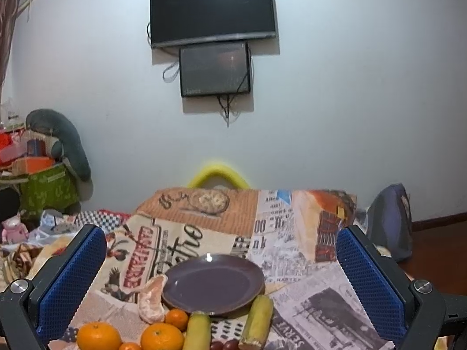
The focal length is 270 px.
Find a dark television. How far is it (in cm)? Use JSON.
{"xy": [212, 8], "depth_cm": 141.1}
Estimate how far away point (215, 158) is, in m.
1.630
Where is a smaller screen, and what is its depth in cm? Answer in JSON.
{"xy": [214, 71], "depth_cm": 146.7}
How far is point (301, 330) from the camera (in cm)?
34.5
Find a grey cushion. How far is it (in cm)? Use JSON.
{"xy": [70, 143], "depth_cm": 160.0}
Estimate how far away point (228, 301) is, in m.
0.417
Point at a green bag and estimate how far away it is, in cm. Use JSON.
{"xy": [48, 189], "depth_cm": 144.5}
